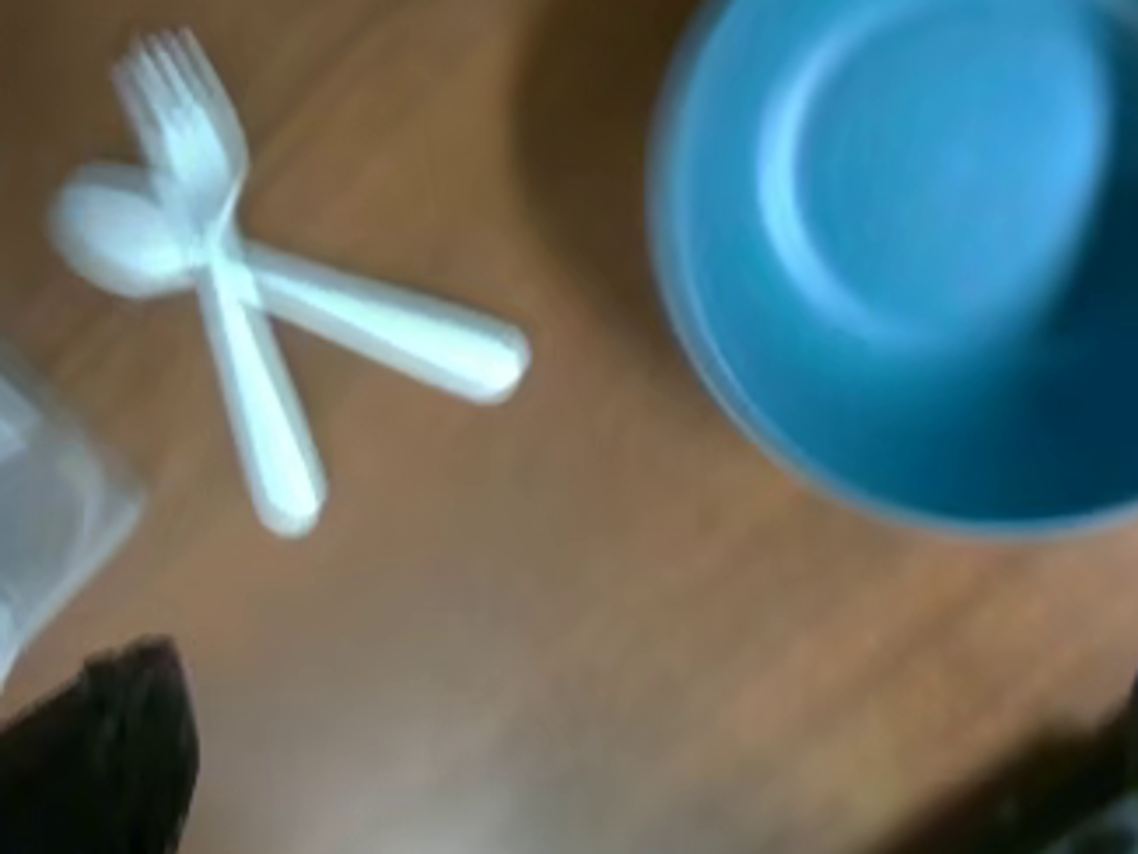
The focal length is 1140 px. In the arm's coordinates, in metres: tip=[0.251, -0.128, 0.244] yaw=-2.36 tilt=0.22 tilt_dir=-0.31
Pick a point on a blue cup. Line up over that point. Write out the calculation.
Blue cup: pixel (1020, 138)
Going straight down, the gripper lands at: (721, 224)
Gap right in the image: about 0.084 m
Gap up in the image: about 0.021 m
Image right, in the arm's axes = (cos(yaw), sin(yaw)) = (cos(-2.36), sin(-2.36)) = (-0.710, -0.704)
Image up, in the arm's axes = (-sin(yaw), cos(yaw)) = (0.704, -0.710)
Move = gap right * image right + gap up * image up = 0.084 * (-0.710, -0.704) + 0.021 * (0.704, -0.710) = (-0.045, -0.074) m
New position = tip + move = (0.251, -0.128) + (-0.045, -0.074) = (0.206, -0.202) m
Length of the move = sqrt((-0.045)^2 + (-0.074)^2) = 0.087 m
Lined up to begin with (within 0.02 m)? 0.087 >= 0.02, so no
